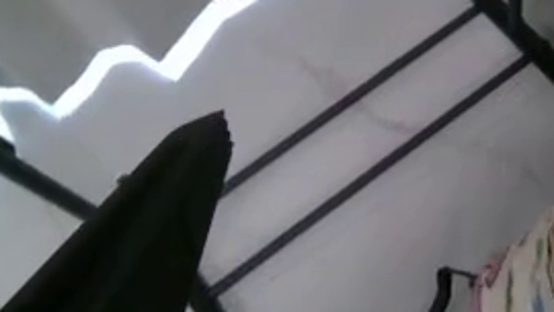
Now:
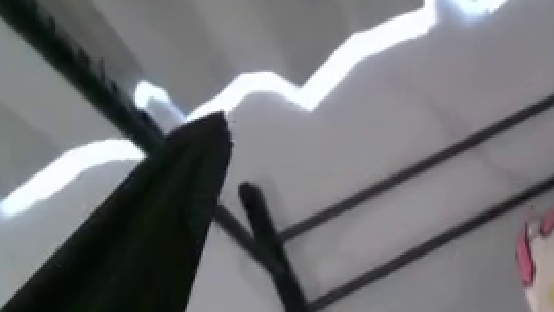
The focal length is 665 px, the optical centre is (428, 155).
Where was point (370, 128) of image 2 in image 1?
[245, 99]
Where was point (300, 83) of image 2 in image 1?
[161, 56]
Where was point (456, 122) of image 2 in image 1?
[333, 79]
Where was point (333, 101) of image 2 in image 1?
[199, 68]
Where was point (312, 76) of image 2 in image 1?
[173, 48]
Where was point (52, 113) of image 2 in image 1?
out of view
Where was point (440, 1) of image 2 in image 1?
out of view
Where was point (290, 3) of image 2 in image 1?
out of view
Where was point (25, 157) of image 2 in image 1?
out of view
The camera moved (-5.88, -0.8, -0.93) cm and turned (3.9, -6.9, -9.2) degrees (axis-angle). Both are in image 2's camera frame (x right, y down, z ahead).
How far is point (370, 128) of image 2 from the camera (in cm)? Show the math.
Match in image 1: (245, 99)
Lens distortion: small
Corrected for the turn = (245, 99) rotated by (-3.9, 6.9, 9.2) degrees = (336, 124)
Parallax in x = 336 - 370 = -34 px
Pixels from centre = 336 - 428 = -92 px
Depth = (focal length × move right - pixels from centre × move ahead) / parallax = (665 × (-5.88) - (-92) × (-0.93)) / (-34) = (-3910.2 - 85.56) / (-34) = -3995.76 / (-34) = 117.5 cm
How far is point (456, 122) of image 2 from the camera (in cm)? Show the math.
Match in image 1: (333, 79)
Lens distortion: small
Corrected for the turn = (333, 79) rotated by (-3.9, 6.9, 9.2) degrees = (423, 117)
Parallax in x = 423 - 456 = -33 px
Pixels from centre = 423 - 428 = -5 px
Depth = (focal length × move right - pixels from centre × move ahead) / parallax = (665 × (-5.88) - (-5) × (-0.93)) / (-33) = (-3910.2 - 4.65) / (-33) = -3914.85 / (-33) = 118.6 cm
